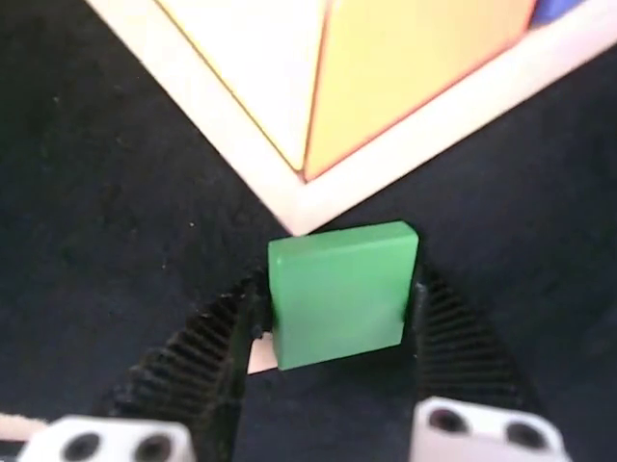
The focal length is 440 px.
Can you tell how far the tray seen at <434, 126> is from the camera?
About 94 mm.

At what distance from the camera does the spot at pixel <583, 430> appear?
About 143 mm.

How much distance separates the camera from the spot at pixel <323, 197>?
About 103 mm.

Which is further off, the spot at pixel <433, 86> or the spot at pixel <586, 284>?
The spot at pixel <586, 284>.

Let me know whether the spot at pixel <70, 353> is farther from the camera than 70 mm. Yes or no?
Yes.

